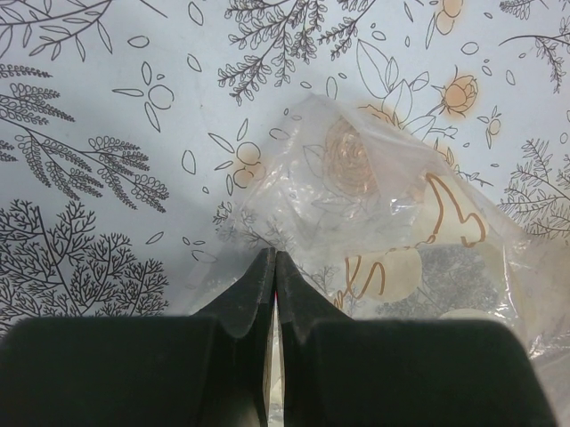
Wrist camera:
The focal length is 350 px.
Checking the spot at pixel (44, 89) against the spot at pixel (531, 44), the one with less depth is the spot at pixel (44, 89).
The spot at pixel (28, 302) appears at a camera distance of 12.4 cm.
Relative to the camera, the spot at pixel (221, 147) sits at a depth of 13.0 cm.
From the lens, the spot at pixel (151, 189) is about 12.6 cm away.
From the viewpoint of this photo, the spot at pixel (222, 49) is 12.0 cm away.
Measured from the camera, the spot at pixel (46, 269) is 12.2 cm away.
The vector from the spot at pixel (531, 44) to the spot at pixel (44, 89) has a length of 20.6 cm.
